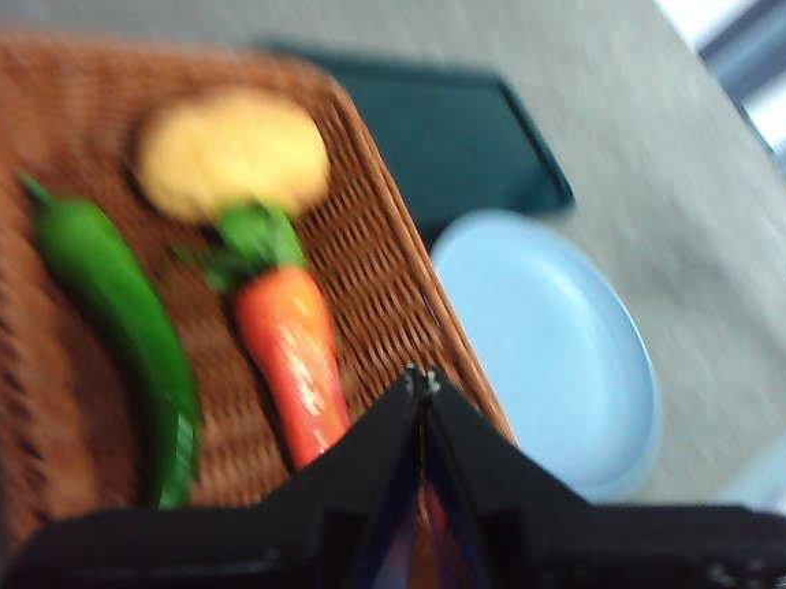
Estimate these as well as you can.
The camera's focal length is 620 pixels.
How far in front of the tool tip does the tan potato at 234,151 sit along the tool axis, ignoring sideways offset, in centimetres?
17.4cm
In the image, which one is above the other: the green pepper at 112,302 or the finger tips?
the green pepper at 112,302
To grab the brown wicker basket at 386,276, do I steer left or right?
left
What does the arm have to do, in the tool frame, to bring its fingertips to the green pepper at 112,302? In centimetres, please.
12.3cm left / 3.1cm down / 11.3cm forward
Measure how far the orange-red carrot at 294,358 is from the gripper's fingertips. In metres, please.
0.156m
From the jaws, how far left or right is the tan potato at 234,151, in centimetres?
8.7cm left
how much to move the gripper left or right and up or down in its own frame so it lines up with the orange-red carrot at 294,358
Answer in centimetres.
5.7cm left / 6.6cm down
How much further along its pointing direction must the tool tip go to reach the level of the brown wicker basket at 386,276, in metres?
0.192m
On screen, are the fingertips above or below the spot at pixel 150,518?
above
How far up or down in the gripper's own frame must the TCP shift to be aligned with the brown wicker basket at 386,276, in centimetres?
5.1cm down
